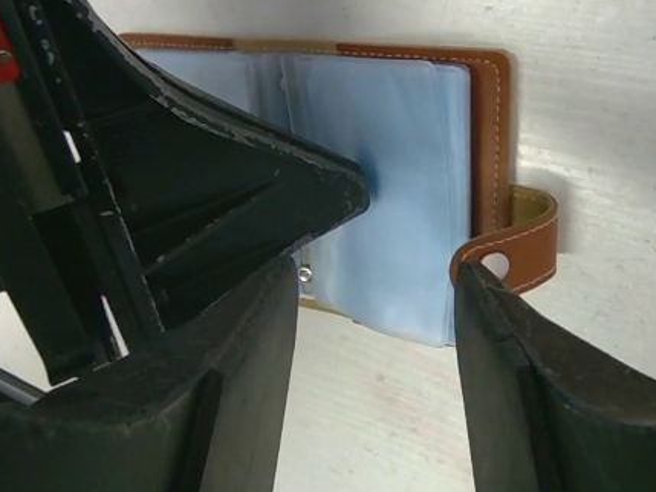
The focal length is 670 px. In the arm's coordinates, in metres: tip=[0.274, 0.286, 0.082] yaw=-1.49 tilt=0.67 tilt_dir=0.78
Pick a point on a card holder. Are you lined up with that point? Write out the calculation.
Card holder: pixel (402, 106)
Spot straight below the gripper: (473, 179)
Gap right in the image ≈ -0.023 m
Gap up in the image ≈ 0.020 m
Image right, in the arm's axes = (cos(yaw), sin(yaw)) = (cos(-1.49), sin(-1.49)) = (0.081, -0.997)
Image up, in the arm's axes = (-sin(yaw), cos(yaw)) = (0.997, 0.081)
Move = gap right × image right + gap up × image up = -0.023 × (0.081, -0.997) + 0.020 × (0.997, 0.081) = (0.018, 0.025) m
Goal = tip + move = (0.274, 0.286) + (0.018, 0.025) = (0.292, 0.311) m
Distance to move = √(0.018² + 0.025²) = 0.031 m
Lined up (within 0.02 m)? 0.031 ≥ 0.02, so no
